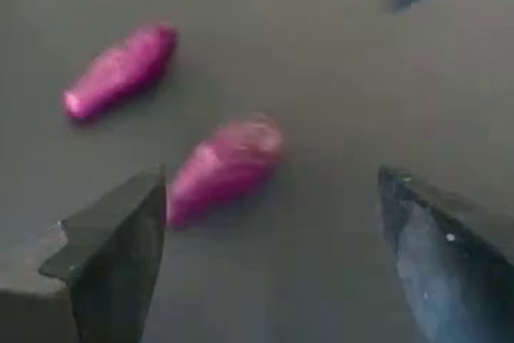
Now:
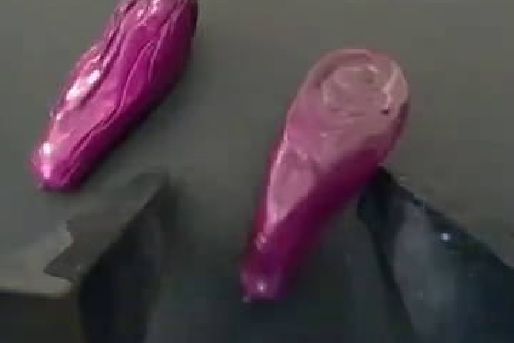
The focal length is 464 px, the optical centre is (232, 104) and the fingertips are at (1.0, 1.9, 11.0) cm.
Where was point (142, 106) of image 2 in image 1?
[132, 86]
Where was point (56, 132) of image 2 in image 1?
[84, 88]
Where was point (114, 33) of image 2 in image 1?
[129, 42]
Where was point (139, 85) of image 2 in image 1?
[137, 73]
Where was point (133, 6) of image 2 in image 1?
[142, 33]
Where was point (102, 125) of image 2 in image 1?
[110, 90]
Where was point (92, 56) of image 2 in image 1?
[112, 50]
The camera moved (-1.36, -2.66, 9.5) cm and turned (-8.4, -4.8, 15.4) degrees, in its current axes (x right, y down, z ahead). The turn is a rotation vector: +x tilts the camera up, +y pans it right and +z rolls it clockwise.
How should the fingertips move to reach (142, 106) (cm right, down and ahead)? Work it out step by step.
In image 1: (132, 86)
Lens distortion: small
Without the rotation = (132, 86) rotated by (8.4, 4.8, -15.4) degrees = (160, 41)
Parallax in y = 41 - 106 = -65 px
Pixels from centre = 41 - 104 = -63 px
Depth = (focal length × move down - pixels from centre × move ahead) / parallax = (464 × (-2.66) - (-63) × 9.5) / (-65) = (-1234.24 - (-598.5)) / (-65) = -635.74 / (-65) = 9.8 cm
Right of the camera = (x - centre x) × depth / focal length = (142 - 232) × 9.8 / 464 = -1.9 cm
Down from the camera = (y - centre y) × depth / focal length = (106 - 104) × 9.8 / 464 = 0.0 cm
Offset = (right, down, depth) - fingertips = (-1.9, 0.0, 9.8) - (1.0, 1.9, 11.0) = (-2.9, -1.9, -1.2) cm
Is that point where the fingertips would close? no
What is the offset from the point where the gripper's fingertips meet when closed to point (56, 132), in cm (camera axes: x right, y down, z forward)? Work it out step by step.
In image 1: (84, 88)
Lens distortion: small
Without the rotation = (84, 88) rotated by (8.4, 4.8, -15.4) degrees = (116, 56)
Parallax in y = 56 - 132 = -76 px
Pixels from centre = 56 - 104 = -48 px
Depth = (focal length × move down - pixels from centre × move ahead) / parallax = (464 × (-2.66) - (-48) × 9.5) / (-76) = (-1234.24 - (-456)) / (-76) = -778.24 / (-76) = 10.2 cm
Right of the camera = (x - centre x) × depth / focal length = (56 - 232) × 10.2 / 464 = -3.9 cm
Down from the camera = (y - centre y) × depth / focal length = (132 - 104) × 10.2 / 464 = 0.6 cm
Offset = (right, down, depth) - fingertips = (-3.9, 0.6, 10.2) - (1.0, 1.9, 11.0) = (-4.9, -1.3, -0.8) cm
Is that point where the fingertips would close? maybe
